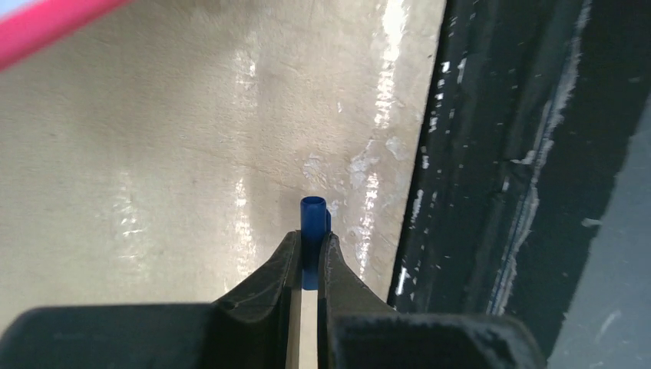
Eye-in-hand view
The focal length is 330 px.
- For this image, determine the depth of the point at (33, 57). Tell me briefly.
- Close to 13.7 centimeters.
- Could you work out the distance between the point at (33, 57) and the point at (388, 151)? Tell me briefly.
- ~16.2 centimeters
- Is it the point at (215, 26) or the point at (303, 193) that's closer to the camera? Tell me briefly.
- The point at (215, 26) is in front.
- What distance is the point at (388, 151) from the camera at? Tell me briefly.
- 16.8 centimeters.
